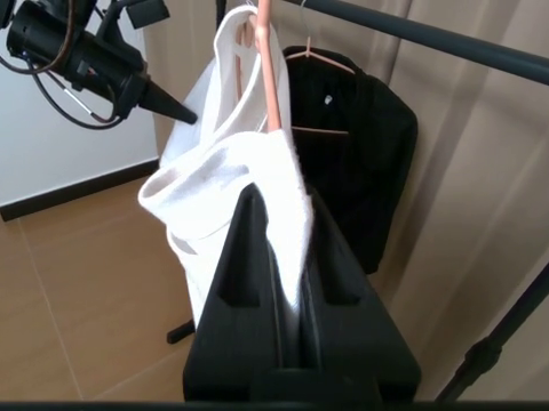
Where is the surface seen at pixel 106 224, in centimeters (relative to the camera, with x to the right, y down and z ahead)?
(-80.5, 9.1, 171.6)

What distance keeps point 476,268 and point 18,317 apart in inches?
58.25

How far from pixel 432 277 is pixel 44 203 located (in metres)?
1.736

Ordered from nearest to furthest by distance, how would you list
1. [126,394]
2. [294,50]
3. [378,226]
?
[294,50], [378,226], [126,394]

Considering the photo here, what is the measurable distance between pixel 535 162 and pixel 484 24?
242 mm

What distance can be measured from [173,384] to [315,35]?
3.709ft

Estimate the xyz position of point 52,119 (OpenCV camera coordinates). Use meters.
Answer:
(-0.982, -0.382, 1.554)

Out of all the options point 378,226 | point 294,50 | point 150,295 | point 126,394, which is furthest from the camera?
point 150,295

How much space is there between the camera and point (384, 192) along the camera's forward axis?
759 mm

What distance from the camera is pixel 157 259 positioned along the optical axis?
5.232 feet

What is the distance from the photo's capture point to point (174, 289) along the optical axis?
1.493m

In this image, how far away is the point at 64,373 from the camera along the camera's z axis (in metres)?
1.161

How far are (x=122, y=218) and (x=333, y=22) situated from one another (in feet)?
4.478

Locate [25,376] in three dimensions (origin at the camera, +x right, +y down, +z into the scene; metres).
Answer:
(-0.812, 0.560, 1.135)

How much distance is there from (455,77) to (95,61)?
1.955ft

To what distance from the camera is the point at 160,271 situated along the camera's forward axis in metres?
1.549

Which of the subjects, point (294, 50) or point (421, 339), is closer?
point (294, 50)

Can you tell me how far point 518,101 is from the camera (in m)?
0.617

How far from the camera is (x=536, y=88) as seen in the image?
591mm

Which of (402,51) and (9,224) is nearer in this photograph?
(402,51)

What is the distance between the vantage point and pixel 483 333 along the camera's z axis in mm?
826

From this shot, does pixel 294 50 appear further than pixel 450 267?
No

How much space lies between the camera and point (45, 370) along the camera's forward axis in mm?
1160
